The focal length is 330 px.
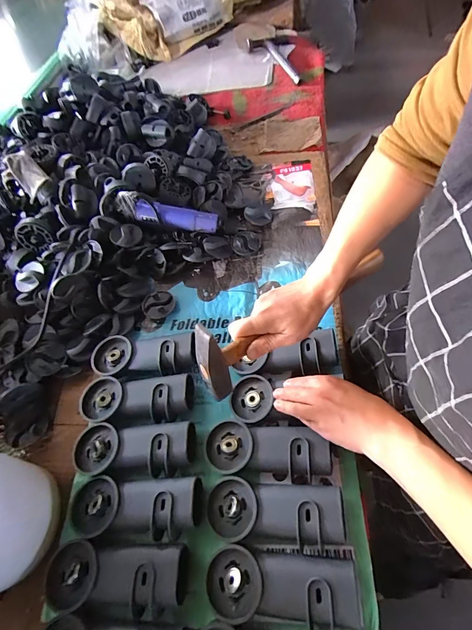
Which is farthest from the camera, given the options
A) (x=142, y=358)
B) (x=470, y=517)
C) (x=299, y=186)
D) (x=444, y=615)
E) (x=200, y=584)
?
(x=444, y=615)

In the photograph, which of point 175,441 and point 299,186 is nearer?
point 175,441

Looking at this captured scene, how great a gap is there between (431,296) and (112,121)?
0.819 meters

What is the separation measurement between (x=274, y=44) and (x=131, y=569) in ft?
4.546

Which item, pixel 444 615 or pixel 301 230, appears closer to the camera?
pixel 301 230

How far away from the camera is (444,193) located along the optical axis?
200mm

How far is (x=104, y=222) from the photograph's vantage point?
2.049 ft

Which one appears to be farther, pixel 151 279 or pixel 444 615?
pixel 444 615

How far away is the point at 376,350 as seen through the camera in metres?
0.441

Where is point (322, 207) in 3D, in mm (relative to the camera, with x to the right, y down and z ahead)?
(179, -223, 660)

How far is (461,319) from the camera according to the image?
198mm

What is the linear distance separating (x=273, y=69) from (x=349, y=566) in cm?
121.7

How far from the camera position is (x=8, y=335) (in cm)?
57.6

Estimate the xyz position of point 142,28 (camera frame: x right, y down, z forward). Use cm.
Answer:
(-29.3, -90.9, 101.9)

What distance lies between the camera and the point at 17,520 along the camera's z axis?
373 millimetres

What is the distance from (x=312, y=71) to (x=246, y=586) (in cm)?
122.1

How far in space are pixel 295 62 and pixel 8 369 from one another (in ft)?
3.739

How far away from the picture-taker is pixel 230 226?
2.149 feet

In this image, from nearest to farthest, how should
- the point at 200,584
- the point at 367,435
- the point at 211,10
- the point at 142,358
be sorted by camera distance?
the point at 367,435 → the point at 200,584 → the point at 142,358 → the point at 211,10

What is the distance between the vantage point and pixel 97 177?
666mm

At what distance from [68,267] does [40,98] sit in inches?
20.94

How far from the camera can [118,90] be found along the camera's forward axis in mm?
872

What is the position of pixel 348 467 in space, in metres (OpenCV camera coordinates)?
(0.148, 0.198, 0.429)
